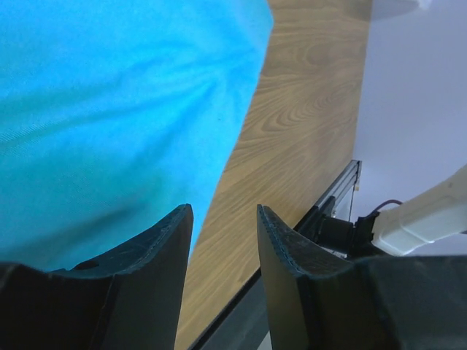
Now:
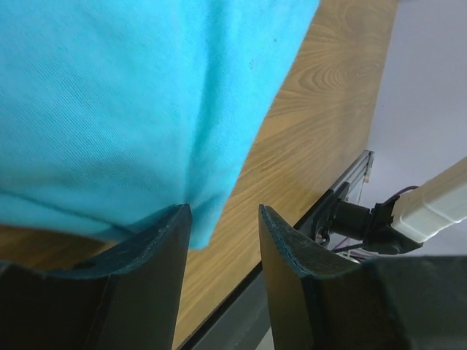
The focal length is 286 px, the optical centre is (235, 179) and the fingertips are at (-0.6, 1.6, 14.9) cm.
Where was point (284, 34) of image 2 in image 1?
[227, 114]
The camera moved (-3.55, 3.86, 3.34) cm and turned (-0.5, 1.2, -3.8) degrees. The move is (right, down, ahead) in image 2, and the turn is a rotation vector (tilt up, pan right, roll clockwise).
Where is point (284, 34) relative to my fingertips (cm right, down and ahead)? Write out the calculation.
In image 1: (227, 114)
Lens distortion: small
Without the rotation = (227, 114) rotated by (0.5, -1.2, 3.8) degrees = (225, 111)
Shift in y = 111 - 34 = 77 px
Pixels from centre = 111 - 179 = -68 px
Depth = (focal length · move down - pixels from centre · move ahead) / shift = (286 · 3.86 - (-68) · 3.34) / 77 = (1103.96 - (-227.12)) / 77 = 1331.08 / 77 = 17.3 cm
Right of the camera = (x - centre x) · depth / focal length = (284 - 235) · 17.3 / 286 = 3.0 cm
Down from the camera = (y - centre y) · depth / focal length = (34 - 179) · 17.3 / 286 = -8.8 cm
Offset = (right, down, depth) - fingertips = (3.0, -8.8, 17.3) - (-0.6, 1.6, 14.9) = (3.6, -10.4, 2.4) cm
Between the fingers? no
